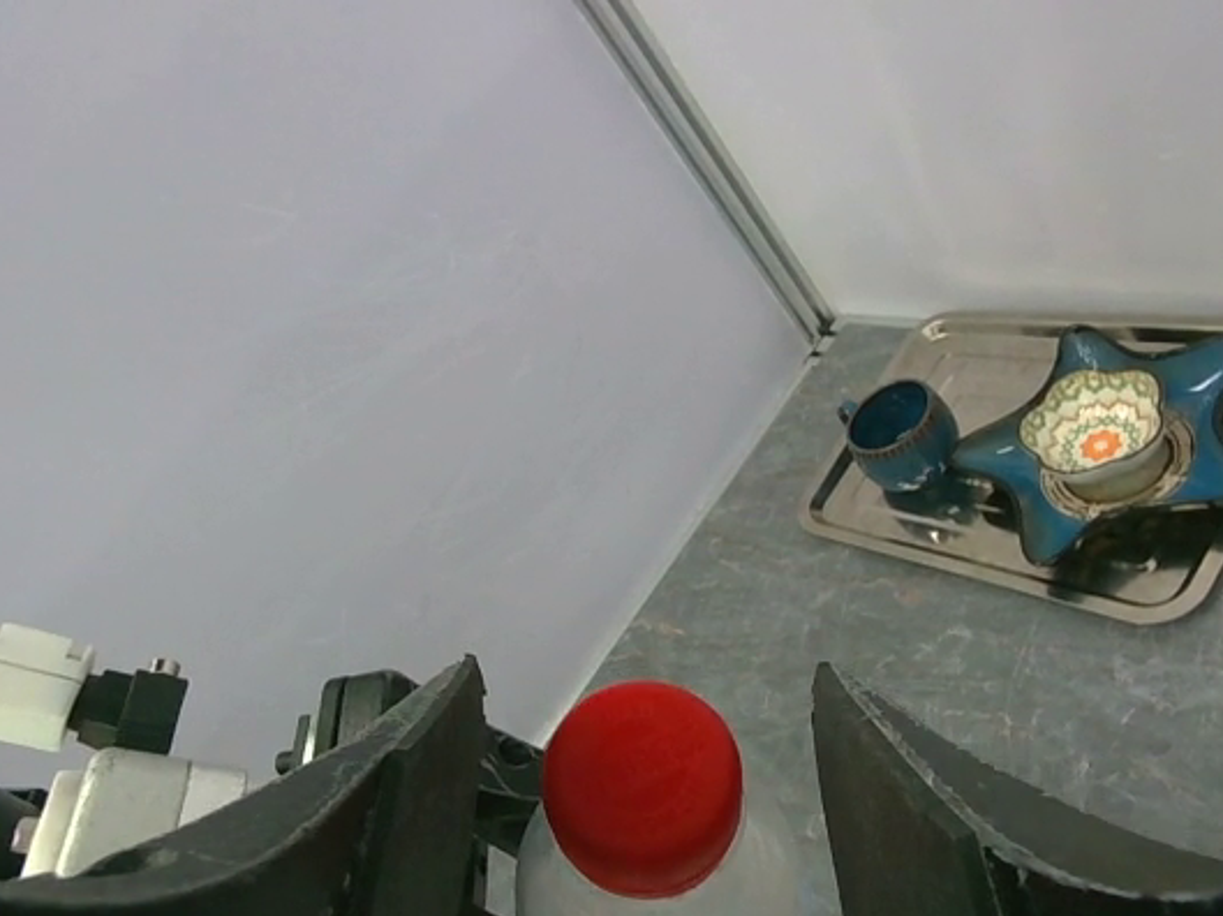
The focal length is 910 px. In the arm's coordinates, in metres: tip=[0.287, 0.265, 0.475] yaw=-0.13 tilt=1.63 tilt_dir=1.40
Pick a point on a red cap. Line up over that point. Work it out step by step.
Red cap: at (641, 792)
Going straight down, the gripper lands at: (647, 683)
Error right in the image ≈ -0.002 m
Error up in the image ≈ -0.018 m
Image right, in the arm's axes = (cos(yaw), sin(yaw)) = (cos(-0.13), sin(-0.13)) = (0.992, -0.130)
Image up, in the arm's axes = (-sin(yaw), cos(yaw)) = (0.130, 0.992)
Move = error right × image right + error up × image up = -0.002 × (0.992, -0.130) + (-0.018) × (0.130, 0.992) = (-0.004, -0.018) m
New position = tip + move = (0.287, 0.265) + (-0.004, -0.018) = (0.283, 0.247) m
Distance to move = √((-0.004)² + (-0.018)²) = 0.018 m
Lined up before the move (within 0.02 m)? 0.018 < 0.02, so yes
